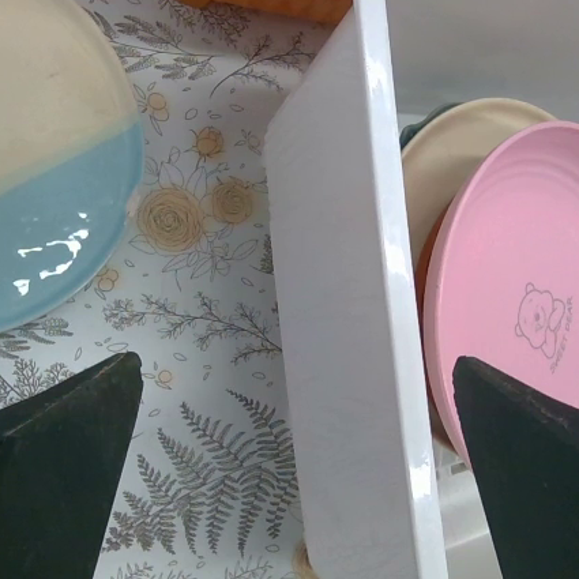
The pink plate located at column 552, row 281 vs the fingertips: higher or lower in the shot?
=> Higher
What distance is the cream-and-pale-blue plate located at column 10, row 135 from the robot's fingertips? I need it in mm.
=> About 230 millimeters
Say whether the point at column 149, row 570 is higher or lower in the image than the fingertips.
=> Lower
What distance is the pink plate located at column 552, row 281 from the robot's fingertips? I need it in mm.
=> About 192 millimeters
